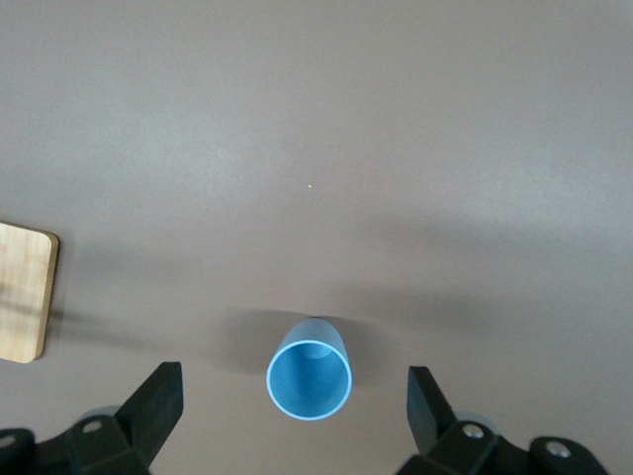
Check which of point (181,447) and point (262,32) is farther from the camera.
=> Between point (181,447) and point (262,32), the object deeper in the scene is point (181,447).
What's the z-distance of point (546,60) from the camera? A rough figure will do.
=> From the viewpoint of this photo, point (546,60) is 42 cm away.
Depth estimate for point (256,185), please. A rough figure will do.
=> In camera coordinates, point (256,185) has a depth of 43 cm.
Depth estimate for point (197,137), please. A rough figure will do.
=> From where the picture was taken, point (197,137) is about 43 cm away.
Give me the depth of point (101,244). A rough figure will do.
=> Point (101,244) sits 44 cm from the camera.
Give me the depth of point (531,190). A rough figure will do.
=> The estimated depth of point (531,190) from the camera is 43 cm.
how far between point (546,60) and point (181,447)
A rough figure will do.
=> The actual distance between point (546,60) and point (181,447) is close to 62 cm.
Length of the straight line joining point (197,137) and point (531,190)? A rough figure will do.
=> The vector from point (197,137) to point (531,190) has a length of 38 cm.
